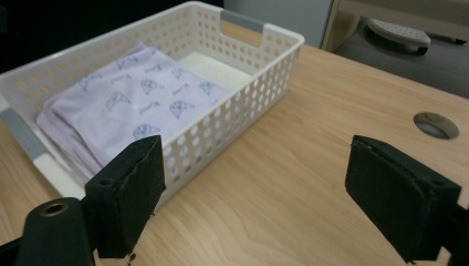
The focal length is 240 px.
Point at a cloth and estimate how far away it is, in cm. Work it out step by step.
Position in the image: (138, 99)
Edges: (60, 149), (186, 70)
Size in pixels = sqrt((186 - 60)^2 + (149 - 70)^2) = 149 px
Real size: about 18.3 cm
Distance from the camera = focal length * real size / size in pixels = 240 * 18.3 / 149 = 29.5 cm
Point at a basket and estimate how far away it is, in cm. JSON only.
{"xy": [248, 69], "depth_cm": 37.2}
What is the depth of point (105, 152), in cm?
24.4
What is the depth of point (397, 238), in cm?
7.1
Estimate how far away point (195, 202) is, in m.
0.236
